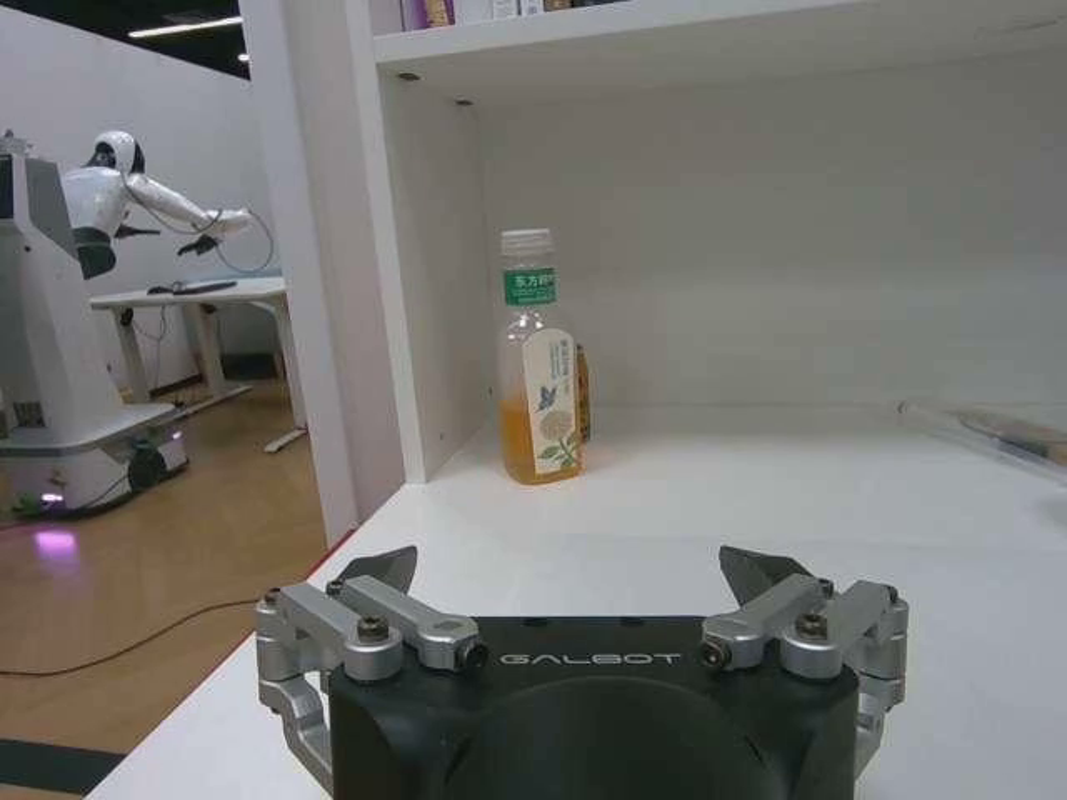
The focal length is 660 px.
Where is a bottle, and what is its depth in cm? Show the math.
Location: (536, 345)
Endpoints: (529, 231), (543, 482)
Size in the image = sqrt((543 - 529)^2 + (482 - 231)^2) = 251 px
Physical size ≈ 20.1 cm
Distance from the camera = focal length * physical size / size in the image = 660 * 20.1 / 251 = 52.9 cm
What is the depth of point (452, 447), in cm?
62.7
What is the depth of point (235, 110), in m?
4.904
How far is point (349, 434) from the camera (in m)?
0.843
